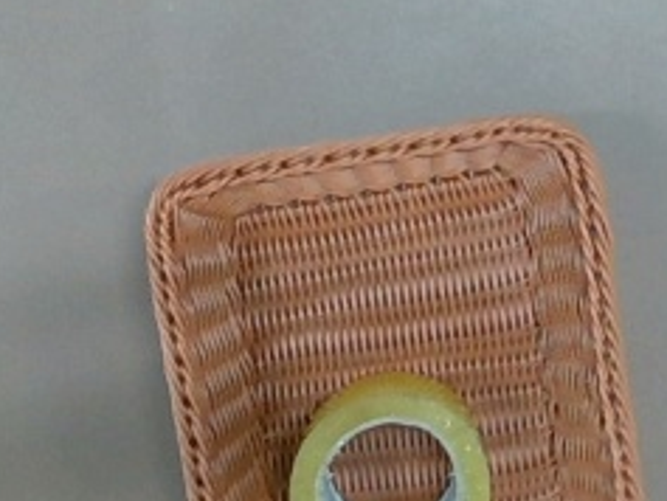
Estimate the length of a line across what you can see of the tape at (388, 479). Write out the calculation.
True span: about 11.0 cm
Opposite edges: (291, 479), (488, 479)
Apparent span = 488 - 291 = 197 px
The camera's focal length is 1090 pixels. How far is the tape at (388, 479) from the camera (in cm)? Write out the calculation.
Depth = focal length * true span / apparent span = 1090 * 11.0 / 197 = 60.9 cm
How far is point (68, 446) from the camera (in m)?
0.65
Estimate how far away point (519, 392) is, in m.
0.63
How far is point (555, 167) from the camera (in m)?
0.58
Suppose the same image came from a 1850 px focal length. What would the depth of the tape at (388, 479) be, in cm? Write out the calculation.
Depth = focal length * true span / apparent span = 1850 * 11.0 / 197 = 103.3 cm
